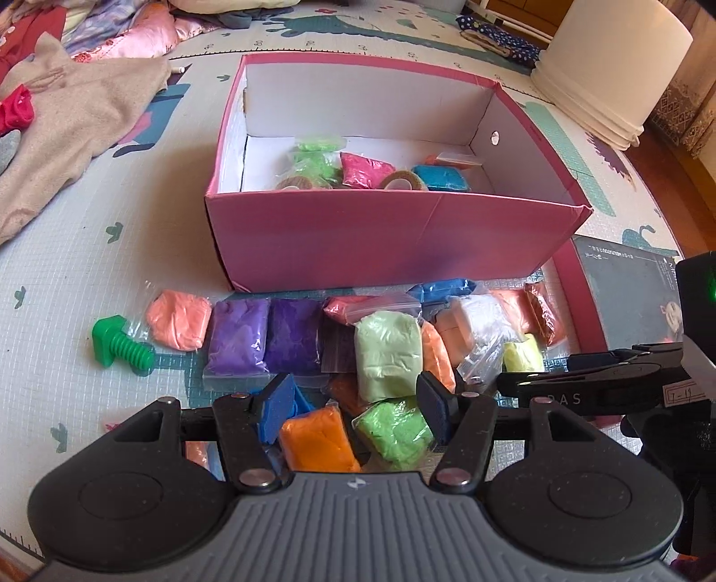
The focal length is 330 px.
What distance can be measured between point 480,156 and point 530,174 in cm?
10.4

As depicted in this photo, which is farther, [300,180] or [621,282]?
[621,282]

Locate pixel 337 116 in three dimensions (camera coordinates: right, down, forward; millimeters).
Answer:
(-20, -202, 333)

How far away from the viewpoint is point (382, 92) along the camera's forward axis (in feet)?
1.019

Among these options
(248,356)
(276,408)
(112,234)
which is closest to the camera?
(276,408)

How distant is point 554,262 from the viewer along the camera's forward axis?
12.84 inches

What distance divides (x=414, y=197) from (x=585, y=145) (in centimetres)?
59.4

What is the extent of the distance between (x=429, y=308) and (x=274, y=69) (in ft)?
0.883

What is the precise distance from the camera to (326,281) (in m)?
0.256

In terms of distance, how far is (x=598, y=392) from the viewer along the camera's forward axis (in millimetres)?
135

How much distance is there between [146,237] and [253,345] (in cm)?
16.0

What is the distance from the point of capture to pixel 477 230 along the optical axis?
221 millimetres

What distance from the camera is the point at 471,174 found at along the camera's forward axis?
14.27 inches

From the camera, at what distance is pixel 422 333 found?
0.218 meters

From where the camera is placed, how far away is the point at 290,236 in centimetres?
19.9

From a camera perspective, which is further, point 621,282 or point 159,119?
point 159,119

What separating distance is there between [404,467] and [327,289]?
0.147m

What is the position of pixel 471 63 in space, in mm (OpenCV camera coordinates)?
(258, -522, 579)

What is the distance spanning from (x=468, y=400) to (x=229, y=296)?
0.683 feet

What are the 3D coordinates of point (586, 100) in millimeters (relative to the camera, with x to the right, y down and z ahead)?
(499, -426, 499)

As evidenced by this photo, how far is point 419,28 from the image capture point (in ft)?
2.177

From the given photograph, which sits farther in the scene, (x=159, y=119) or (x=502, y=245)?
(x=159, y=119)

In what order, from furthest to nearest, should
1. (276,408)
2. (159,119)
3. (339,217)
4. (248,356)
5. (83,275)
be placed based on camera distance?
(159,119) → (83,275) → (248,356) → (339,217) → (276,408)
